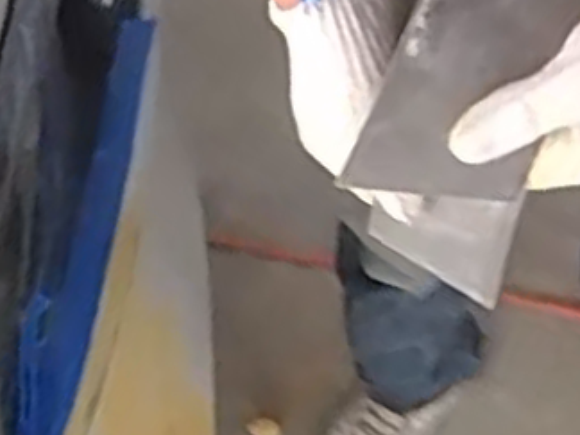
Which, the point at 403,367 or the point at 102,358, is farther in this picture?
the point at 403,367

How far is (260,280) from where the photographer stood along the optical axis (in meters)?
1.405

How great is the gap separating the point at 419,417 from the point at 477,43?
783 millimetres

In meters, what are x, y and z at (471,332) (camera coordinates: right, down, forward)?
(0.183, 0.116, 1.146)

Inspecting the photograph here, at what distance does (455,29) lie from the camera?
0.483 meters

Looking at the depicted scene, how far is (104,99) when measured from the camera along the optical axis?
0.814 meters

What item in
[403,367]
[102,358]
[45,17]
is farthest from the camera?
[403,367]

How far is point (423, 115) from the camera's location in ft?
1.572

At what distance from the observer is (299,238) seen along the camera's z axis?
140.5 centimetres

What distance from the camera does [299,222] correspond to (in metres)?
1.406

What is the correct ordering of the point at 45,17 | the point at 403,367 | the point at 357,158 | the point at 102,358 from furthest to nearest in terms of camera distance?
1. the point at 403,367
2. the point at 45,17
3. the point at 102,358
4. the point at 357,158

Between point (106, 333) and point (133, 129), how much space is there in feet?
0.537

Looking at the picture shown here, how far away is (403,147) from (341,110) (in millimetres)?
49

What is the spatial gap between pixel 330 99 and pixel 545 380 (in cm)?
84.8

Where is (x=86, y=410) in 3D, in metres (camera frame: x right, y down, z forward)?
(-0.117, 0.112, 0.673)

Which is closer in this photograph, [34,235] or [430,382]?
[34,235]

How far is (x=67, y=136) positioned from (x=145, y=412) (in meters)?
0.190

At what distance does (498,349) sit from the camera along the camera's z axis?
1.310 metres

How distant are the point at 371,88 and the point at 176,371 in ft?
1.107

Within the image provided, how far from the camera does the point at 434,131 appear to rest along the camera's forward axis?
18.89 inches

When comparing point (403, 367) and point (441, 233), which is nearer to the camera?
point (441, 233)

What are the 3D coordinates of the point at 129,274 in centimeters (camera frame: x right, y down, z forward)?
(-10.2, 3.7, 73.9)

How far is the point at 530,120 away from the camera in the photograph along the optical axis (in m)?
0.465
